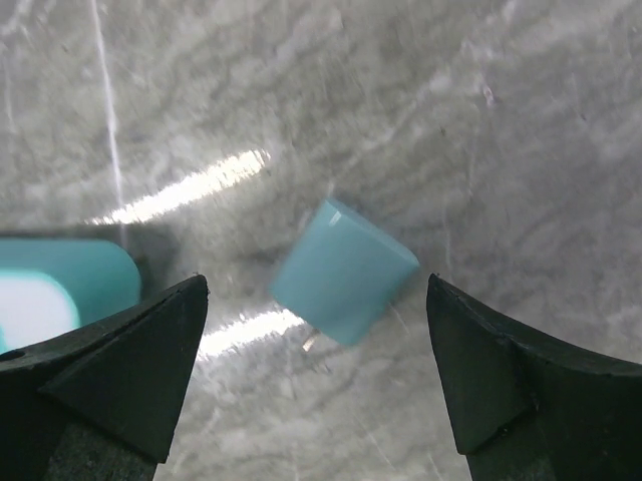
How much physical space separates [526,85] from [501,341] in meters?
0.110

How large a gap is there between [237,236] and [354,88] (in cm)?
7.8

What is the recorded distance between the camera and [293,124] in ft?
0.526

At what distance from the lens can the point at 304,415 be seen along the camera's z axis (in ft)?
0.608

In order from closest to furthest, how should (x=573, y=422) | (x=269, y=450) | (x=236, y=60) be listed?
(x=573, y=422) < (x=236, y=60) < (x=269, y=450)

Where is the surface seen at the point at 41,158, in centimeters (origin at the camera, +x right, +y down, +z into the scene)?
(-12.6, -3.5, 17.1)

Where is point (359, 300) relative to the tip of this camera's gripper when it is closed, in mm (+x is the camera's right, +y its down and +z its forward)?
(17, 4, -5)

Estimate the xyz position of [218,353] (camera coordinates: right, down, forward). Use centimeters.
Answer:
(-5.1, 5.3, 18.3)

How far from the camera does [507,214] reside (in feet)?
0.527

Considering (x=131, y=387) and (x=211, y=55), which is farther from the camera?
(x=211, y=55)

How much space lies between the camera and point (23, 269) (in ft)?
0.423

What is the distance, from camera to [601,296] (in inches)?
6.45

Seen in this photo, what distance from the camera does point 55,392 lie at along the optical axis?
0.069 meters

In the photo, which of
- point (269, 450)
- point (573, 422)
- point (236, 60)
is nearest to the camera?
point (573, 422)

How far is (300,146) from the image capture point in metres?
0.162

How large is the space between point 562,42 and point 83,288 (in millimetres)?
194

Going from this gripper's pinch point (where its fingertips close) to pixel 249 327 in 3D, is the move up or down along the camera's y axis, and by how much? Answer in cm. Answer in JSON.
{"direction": "down", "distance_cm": 2.2}

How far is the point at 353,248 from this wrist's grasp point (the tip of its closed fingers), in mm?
22

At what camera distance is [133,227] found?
0.174m

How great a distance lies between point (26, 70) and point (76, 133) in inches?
1.27

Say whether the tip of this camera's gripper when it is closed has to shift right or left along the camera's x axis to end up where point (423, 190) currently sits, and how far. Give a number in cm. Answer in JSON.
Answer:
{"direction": "right", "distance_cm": 4.4}

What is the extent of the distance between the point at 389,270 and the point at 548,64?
99mm

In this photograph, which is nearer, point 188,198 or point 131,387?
point 131,387

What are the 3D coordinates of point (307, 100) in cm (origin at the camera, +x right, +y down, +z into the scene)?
(-0.8, -5.5, 15.8)

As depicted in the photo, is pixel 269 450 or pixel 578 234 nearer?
pixel 578 234

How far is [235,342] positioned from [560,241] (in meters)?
0.147

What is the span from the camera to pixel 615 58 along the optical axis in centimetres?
14.7
